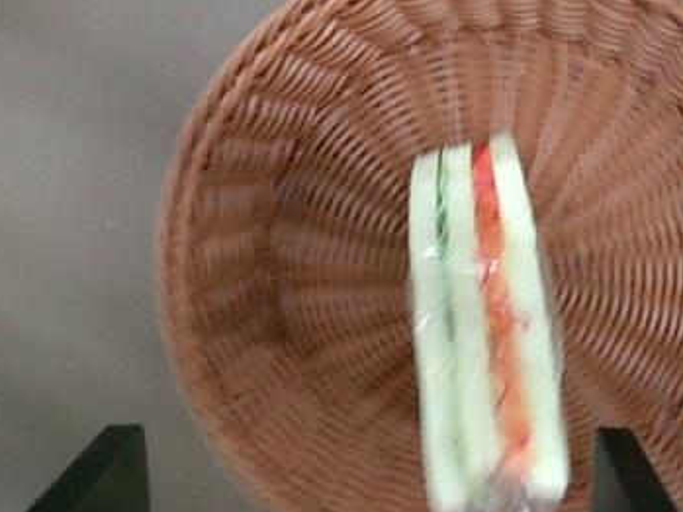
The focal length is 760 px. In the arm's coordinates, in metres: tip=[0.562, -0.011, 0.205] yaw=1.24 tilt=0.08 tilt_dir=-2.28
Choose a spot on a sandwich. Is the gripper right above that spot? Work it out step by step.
Sandwich: at (484, 333)
Where the gripper would land: (426, 282)
Offset right in the image ~ 0.023 m
Offset up in the image ~ -0.014 m
Image right, in the arm's axes = (cos(yaw), sin(yaw)) = (cos(1.24), sin(1.24)) = (0.325, 0.946)
Image up, in the arm's axes = (-sin(yaw), cos(yaw)) = (-0.946, 0.325)
Move = offset right * image right + offset up * image up = 0.023 * (0.325, 0.946) + (-0.014) * (-0.946, 0.325) = (0.021, 0.017) m
Goal = tip + move = (0.562, -0.011) + (0.021, 0.017) = (0.583, 0.006) m
Length of the move = sqrt(0.021**2 + 0.017**2) = 0.027 m
Lined up (within 0.02 m)? 0.027 >= 0.02, so no
